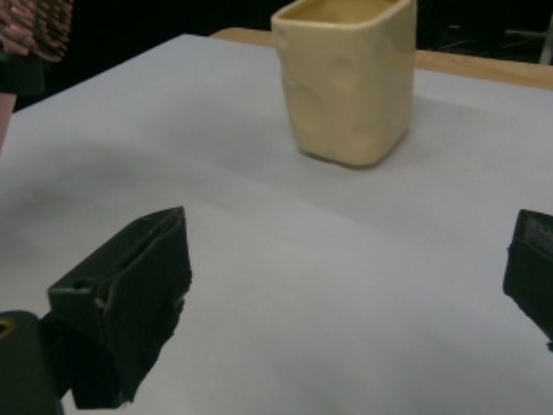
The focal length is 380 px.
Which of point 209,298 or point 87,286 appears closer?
point 87,286

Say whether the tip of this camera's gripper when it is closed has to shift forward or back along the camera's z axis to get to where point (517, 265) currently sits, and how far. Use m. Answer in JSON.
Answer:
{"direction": "back", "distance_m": 0.028}

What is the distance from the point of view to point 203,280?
0.244 meters

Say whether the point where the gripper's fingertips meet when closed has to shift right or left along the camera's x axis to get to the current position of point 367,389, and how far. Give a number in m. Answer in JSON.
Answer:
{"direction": "right", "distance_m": 0.025}

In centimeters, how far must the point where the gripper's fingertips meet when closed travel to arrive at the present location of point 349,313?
11.0

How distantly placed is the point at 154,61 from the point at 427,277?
519 millimetres

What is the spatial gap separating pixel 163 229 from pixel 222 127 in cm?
31.7

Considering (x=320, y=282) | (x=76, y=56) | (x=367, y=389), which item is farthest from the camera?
(x=76, y=56)

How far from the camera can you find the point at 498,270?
204 mm

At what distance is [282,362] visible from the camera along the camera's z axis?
19.4 centimetres

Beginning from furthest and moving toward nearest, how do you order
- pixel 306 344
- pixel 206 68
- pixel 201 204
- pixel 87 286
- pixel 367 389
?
pixel 206 68 → pixel 201 204 → pixel 306 344 → pixel 367 389 → pixel 87 286

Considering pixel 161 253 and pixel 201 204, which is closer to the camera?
pixel 161 253

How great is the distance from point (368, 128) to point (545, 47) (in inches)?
61.13

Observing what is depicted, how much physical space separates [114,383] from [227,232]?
206mm

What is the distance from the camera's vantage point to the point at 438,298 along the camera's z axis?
200 millimetres

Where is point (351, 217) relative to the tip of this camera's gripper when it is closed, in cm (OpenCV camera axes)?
(3.4, 0.0, 14.7)

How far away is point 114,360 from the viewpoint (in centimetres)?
6.6

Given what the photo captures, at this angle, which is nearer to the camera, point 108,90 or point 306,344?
point 306,344

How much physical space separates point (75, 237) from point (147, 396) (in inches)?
6.17

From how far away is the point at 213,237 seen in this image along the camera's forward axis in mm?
271

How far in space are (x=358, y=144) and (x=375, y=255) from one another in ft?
0.285

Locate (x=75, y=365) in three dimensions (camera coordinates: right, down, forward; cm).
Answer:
(-3.4, 2.7, 6.7)

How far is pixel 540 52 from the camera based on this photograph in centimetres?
150.2

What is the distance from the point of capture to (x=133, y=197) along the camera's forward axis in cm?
32.5

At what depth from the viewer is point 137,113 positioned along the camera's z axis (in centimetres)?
44.9

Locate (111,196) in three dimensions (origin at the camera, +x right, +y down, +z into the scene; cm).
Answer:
(-14.1, -1.0, 33.5)

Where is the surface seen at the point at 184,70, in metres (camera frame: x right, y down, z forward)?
(-0.125, -0.188, 0.526)
